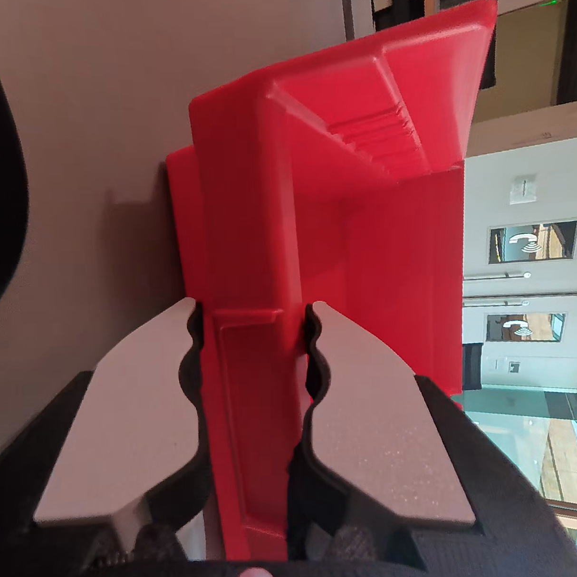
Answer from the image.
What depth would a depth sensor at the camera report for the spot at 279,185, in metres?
0.107 m.

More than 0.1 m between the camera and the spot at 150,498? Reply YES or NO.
NO.

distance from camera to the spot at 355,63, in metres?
0.106 m.

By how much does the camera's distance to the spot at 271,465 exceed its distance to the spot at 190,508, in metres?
0.052 m.

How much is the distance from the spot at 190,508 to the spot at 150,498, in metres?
0.012 m.

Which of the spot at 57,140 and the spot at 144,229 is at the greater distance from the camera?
The spot at 144,229.

